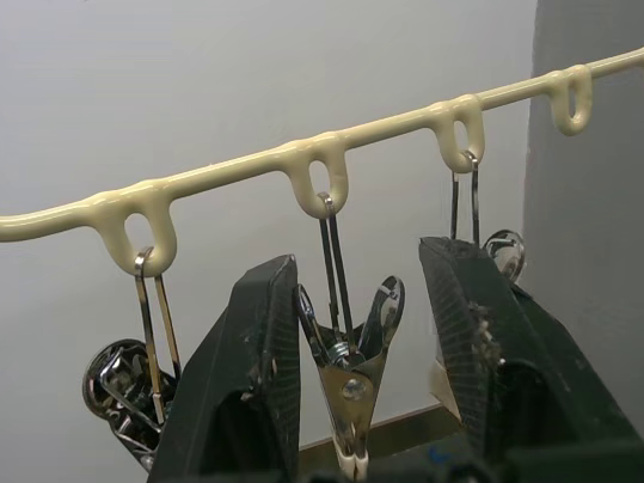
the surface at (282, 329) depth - 8.5cm
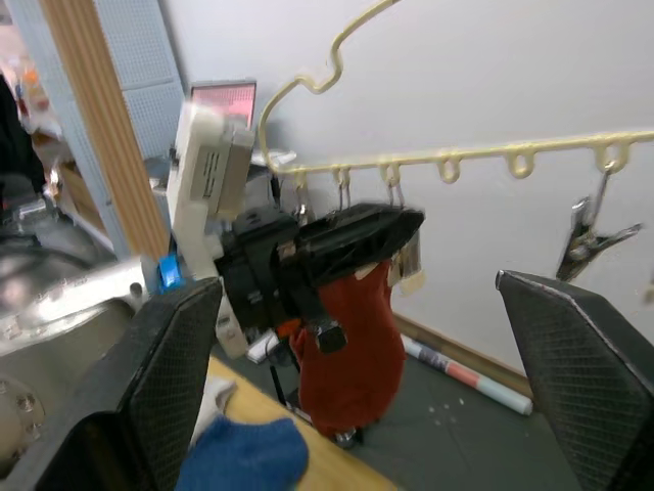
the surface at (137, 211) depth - 48.9cm
